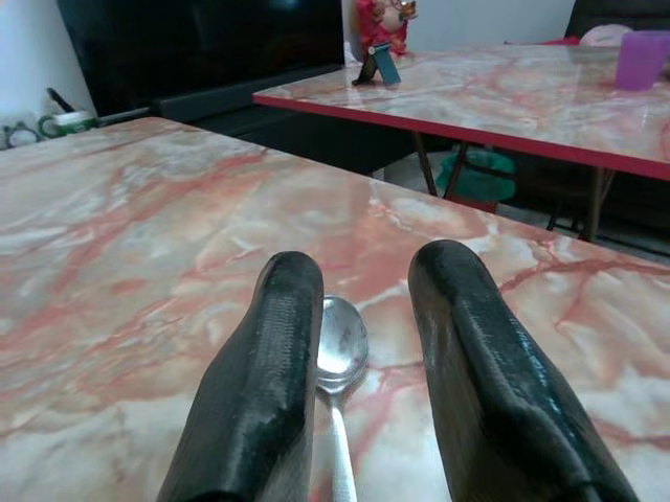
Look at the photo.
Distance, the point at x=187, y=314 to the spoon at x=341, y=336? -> Between the point at x=187, y=314 and the spoon at x=341, y=336, the distance is 114 millimeters.
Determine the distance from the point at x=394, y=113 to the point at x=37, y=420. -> The point at x=37, y=420 lies at a distance from the point at x=394, y=113 of about 620 millimeters.
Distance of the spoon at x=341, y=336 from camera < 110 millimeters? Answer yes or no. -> No
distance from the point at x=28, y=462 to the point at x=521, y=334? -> As the crow flies, the point at x=28, y=462 to the point at x=521, y=334 is 237 millimeters.
